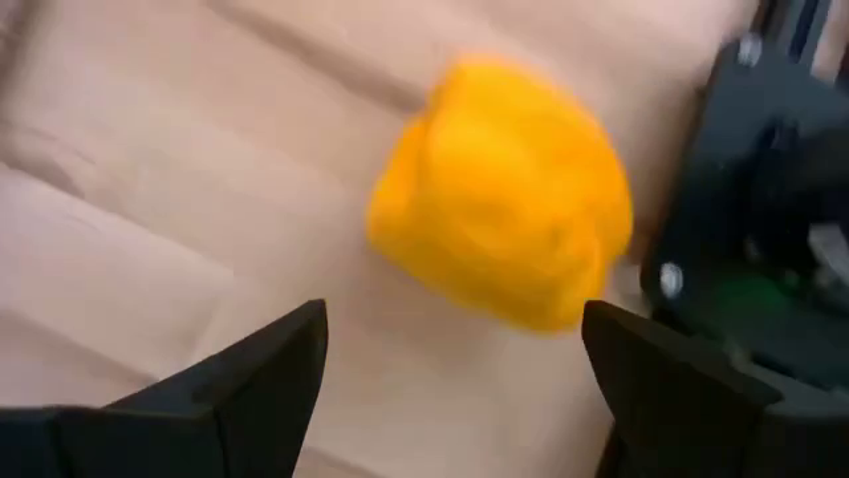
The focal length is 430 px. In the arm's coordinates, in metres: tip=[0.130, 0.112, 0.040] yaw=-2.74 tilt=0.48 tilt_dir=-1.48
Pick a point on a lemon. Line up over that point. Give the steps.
Lemon: pixel (502, 248)
Going straight down, the gripper lands at: (424, 302)
Gap right in the picture ≈ 0.009 m
Gap up in the picture ≈ 0.016 m
Picture right, in the arm's axes = (cos(yaw), sin(yaw)) = (cos(-2.74), sin(-2.74)) = (-0.920, -0.391)
Picture up, in the arm's axes = (-sin(yaw), cos(yaw)) = (0.391, -0.920)
Move = gap right * picture right + gap up * picture up = 0.009 * (-0.920, -0.391) + 0.016 * (0.391, -0.920) = (-0.002, -0.018) m
Goal = tip + move = (0.130, 0.112) + (-0.002, -0.018) = (0.128, 0.094) m
Distance to move = sqrt((-0.002)^2 + (-0.018)^2) = 0.018 m
Lined up before moving (within 0.02 m)? 0.018 < 0.02, so yes
